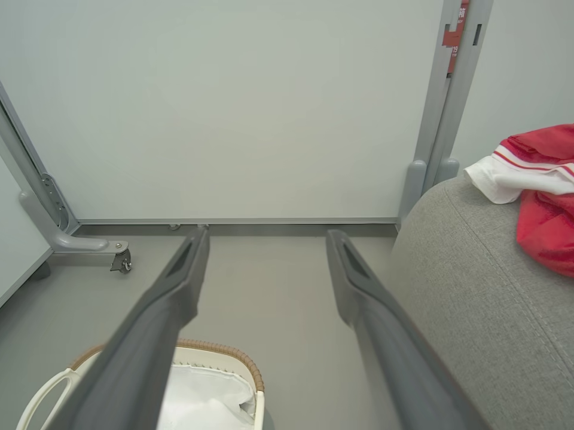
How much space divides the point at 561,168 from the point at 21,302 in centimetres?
105.8

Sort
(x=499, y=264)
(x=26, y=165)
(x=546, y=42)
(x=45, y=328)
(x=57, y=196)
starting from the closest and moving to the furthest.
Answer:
(x=499, y=264) < (x=546, y=42) < (x=45, y=328) < (x=26, y=165) < (x=57, y=196)

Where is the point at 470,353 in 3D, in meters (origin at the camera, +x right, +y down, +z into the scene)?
(0.169, 0.128, 0.284)

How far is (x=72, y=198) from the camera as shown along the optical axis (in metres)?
0.781

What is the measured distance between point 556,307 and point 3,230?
0.920 m

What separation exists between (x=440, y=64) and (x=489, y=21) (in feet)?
0.326

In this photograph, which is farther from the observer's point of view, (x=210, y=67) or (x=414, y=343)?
(x=210, y=67)

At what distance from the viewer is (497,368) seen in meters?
0.255

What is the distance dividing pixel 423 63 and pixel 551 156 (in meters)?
0.335

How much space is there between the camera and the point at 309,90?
1.994 feet

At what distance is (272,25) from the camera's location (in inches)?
21.35

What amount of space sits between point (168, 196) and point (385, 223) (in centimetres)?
61.3

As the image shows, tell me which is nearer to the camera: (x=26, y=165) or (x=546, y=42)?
(x=546, y=42)

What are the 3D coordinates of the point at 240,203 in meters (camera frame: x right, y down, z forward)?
(-0.123, -0.029, 0.771)

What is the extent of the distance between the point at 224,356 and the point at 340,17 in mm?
610

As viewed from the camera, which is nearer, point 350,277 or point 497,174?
point 350,277

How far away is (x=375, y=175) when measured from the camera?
2.334ft

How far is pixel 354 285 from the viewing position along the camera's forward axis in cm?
8.5

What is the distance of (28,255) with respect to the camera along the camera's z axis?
64.8 cm

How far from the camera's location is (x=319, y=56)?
572mm

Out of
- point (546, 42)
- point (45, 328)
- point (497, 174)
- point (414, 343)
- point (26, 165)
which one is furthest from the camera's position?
point (26, 165)

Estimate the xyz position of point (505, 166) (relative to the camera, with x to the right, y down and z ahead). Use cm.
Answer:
(25.4, -5.6, 36.2)

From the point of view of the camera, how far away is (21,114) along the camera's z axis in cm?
64.3
